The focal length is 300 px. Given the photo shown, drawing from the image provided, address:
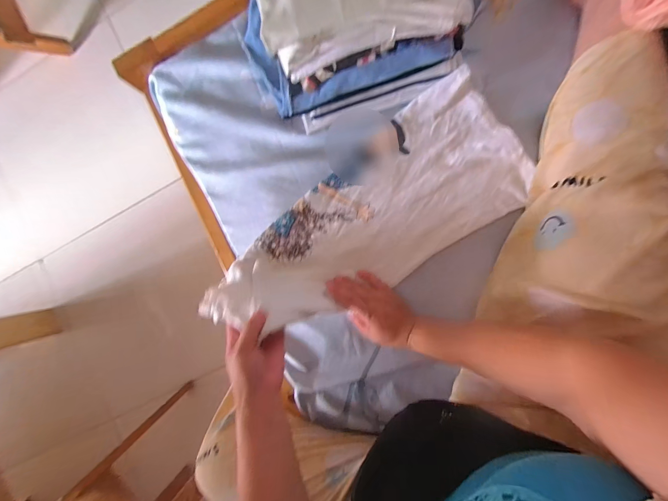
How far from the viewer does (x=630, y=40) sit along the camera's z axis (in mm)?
374

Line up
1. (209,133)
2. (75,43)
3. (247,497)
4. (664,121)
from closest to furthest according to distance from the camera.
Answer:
(247,497)
(664,121)
(209,133)
(75,43)

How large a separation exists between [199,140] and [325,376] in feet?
1.561

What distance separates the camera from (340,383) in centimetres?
50.4

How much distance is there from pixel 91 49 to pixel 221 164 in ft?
3.569

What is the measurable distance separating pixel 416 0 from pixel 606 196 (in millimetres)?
321

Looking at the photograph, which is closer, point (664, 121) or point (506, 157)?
point (664, 121)

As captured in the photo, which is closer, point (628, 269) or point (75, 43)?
point (628, 269)

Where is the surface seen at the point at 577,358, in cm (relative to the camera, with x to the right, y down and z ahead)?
(22.6, 10.0, 27.4)

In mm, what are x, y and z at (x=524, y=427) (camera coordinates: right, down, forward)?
(220, 204, 342)

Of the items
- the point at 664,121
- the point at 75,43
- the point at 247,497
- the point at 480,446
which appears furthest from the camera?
the point at 75,43

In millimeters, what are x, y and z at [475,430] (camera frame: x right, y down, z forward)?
(227, 287, 474)

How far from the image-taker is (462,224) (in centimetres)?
48.5

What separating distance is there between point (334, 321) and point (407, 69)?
0.411 meters

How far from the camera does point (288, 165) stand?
0.521 m

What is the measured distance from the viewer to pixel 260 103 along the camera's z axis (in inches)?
20.49

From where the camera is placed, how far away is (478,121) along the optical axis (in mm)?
479

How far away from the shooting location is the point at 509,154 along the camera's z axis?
1.549 ft

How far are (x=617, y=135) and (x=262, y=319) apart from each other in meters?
0.499

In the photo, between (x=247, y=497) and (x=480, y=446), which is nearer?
(x=247, y=497)

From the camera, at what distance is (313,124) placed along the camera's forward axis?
0.483 metres

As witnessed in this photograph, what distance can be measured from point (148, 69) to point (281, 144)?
28.5 cm

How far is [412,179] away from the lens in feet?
1.615
